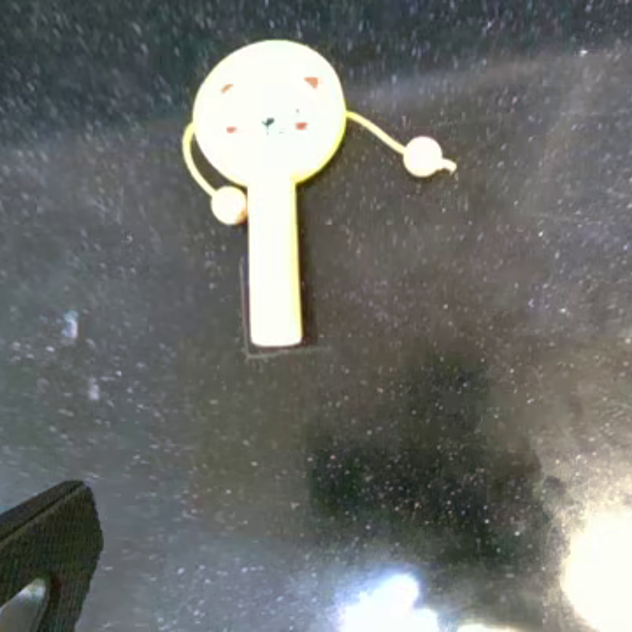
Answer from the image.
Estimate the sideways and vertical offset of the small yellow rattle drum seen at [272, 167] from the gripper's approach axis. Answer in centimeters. 3 centimetres left, 3 centimetres up
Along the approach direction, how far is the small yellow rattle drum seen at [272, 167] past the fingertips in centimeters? 10 centimetres
